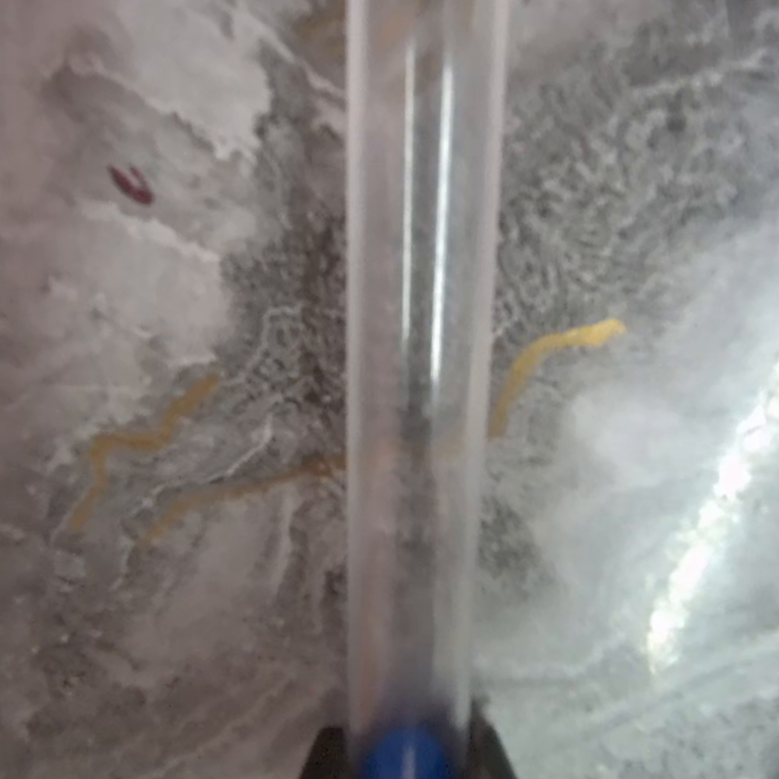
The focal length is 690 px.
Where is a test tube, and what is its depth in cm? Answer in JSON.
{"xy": [426, 348], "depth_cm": 7.7}
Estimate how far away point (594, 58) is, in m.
0.069
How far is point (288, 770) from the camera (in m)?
0.099
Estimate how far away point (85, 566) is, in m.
0.090
